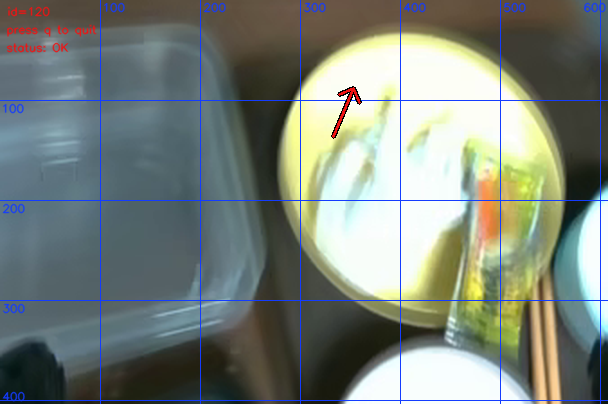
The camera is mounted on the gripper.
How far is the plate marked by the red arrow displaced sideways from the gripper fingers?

Right by 0.8in.

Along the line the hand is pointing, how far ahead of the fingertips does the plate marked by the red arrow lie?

11.8in.

